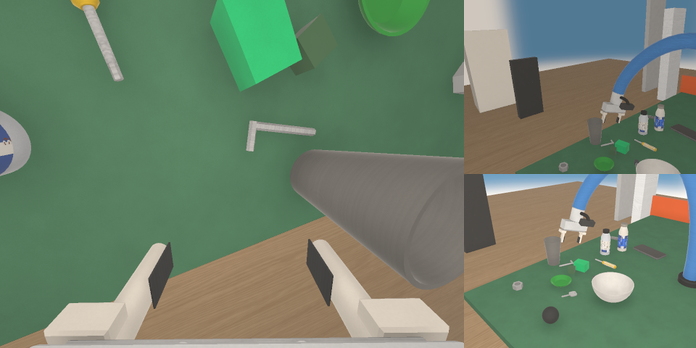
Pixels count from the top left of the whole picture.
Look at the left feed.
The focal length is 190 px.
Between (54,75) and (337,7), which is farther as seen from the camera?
(337,7)

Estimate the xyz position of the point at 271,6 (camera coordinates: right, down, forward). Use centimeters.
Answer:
(2.4, -10.1, 11.4)

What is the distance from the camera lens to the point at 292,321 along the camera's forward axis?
1.219 m

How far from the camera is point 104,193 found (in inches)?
5.78

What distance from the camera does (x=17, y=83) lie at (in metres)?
0.117

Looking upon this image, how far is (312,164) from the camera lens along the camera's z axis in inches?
6.26

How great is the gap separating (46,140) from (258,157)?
15.8cm

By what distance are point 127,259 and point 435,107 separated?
0.363 m

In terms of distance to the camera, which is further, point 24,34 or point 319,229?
point 319,229

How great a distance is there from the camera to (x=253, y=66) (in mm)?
120

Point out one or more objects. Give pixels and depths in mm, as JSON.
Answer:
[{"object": "block", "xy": [254, 38], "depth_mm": 116}, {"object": "cup", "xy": [392, 207], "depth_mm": 91}, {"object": "hex key", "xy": [274, 128], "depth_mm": 164}]

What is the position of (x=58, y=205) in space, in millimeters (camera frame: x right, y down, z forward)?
(-128, 23, 140)

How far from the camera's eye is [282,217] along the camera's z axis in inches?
7.84

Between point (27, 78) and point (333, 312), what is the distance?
5.841 ft

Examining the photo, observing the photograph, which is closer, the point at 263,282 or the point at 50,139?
the point at 50,139

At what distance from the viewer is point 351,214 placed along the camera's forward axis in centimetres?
11.4

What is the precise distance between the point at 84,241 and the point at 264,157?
0.543ft

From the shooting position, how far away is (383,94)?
0.194 meters
